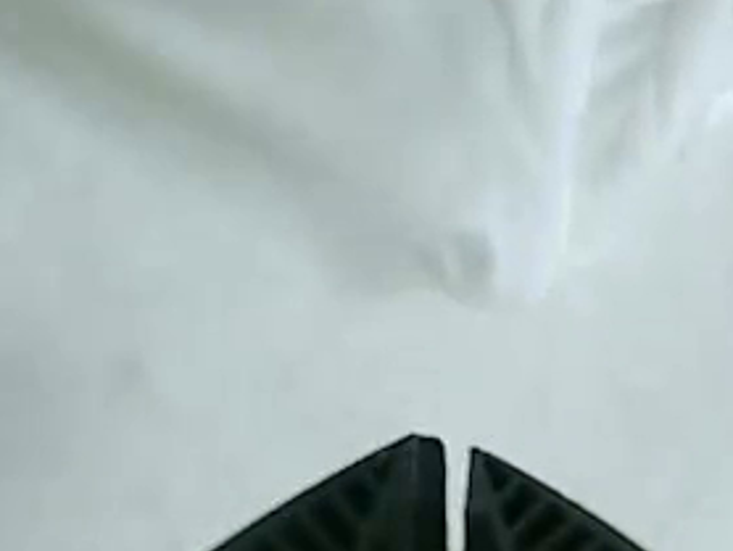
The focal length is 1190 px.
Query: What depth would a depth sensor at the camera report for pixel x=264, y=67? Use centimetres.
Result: 18.3
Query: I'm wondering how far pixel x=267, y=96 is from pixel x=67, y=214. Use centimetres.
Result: 3.6
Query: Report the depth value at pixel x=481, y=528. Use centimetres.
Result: 12.1
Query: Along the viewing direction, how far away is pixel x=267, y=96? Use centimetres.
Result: 18.4
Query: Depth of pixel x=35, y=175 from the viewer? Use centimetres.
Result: 18.8
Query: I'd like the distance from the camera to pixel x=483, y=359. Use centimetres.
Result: 19.3
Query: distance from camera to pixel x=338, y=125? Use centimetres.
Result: 18.5
